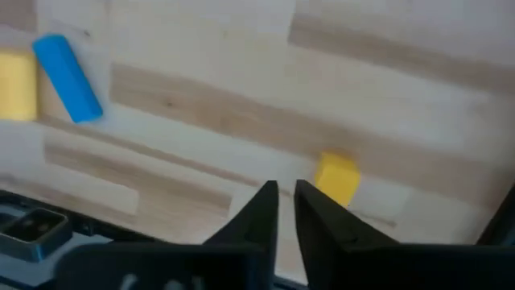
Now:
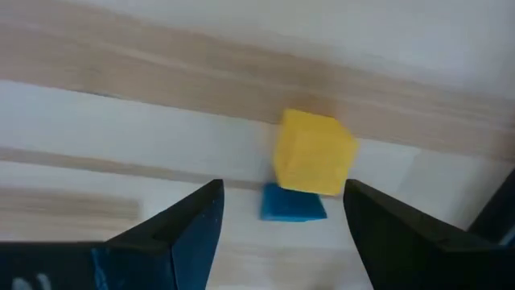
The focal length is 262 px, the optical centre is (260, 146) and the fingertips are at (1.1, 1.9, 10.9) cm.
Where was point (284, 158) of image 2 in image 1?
[316, 180]
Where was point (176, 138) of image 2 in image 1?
[261, 162]
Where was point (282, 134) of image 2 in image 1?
[318, 167]
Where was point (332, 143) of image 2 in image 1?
[345, 174]
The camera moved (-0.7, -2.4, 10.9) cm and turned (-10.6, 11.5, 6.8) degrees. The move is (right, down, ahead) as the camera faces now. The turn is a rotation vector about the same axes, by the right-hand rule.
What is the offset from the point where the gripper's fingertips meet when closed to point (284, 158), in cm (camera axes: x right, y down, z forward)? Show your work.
In image 1: (316, 180)
Lens distortion: small
With the camera's turn undone = (316, 180) rotated by (10.6, -11.5, -6.8) degrees = (263, 127)
Shift in y = 127 − 158 = -31 px
Pixels from centre = 127 − 146 = -19 px
Depth = (focal length × move down − pixels from centre × move ahead) ÷ shift = (262 × (-2.4) − (-19) × 10.9) ÷ (-31) = (-628.8 − (-207.1)) ÷ (-31) = -421.7 ÷ (-31) = 13.6 cm
Right of the camera = (x − centre x) × depth ÷ focal length = (284 − 260) × 13.6 ÷ 262 = 1.2 cm
Down from the camera = (y − centre y) × depth ÷ focal length = (158 − 146) × 13.6 ÷ 262 = 0.6 cm
Offset = (right, down, depth) − fingertips = (1.2, 0.6, 13.6) − (1.1, 1.9, 10.9) = (0.1, -1.3, 2.7) cm
Between the fingers? no
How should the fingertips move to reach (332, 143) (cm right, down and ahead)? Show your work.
In image 1: (345, 174)
Lens distortion: small
With the camera's turn undone = (345, 174) rotated by (10.6, -11.5, -6.8) degrees = (289, 118)
Shift in x = 289 − 332 = -43 px
Pixels from centre = 289 − 260 = 29 px
Depth = (focal length × move right − pixels from centre × move ahead) ÷ shift = (262 × (-0.7) − 29 × 10.9) ÷ (-43) = (-183.4 − 316.1) ÷ (-43) = -499.5 ÷ (-43) = 11.6 cm
Right of the camera = (x − centre x) × depth ÷ focal length = (332 − 260) × 11.6 ÷ 262 = 3.2 cm
Down from the camera = (y − centre y) × depth ÷ focal length = (143 − 146) × 11.6 ÷ 262 = -0.1 cm
Offset = (right, down, depth) − fingertips = (3.2, -0.1, 11.6) − (1.1, 1.9, 10.9) = (2.1, -2.0, 0.7) cm
Between the fingers? maybe
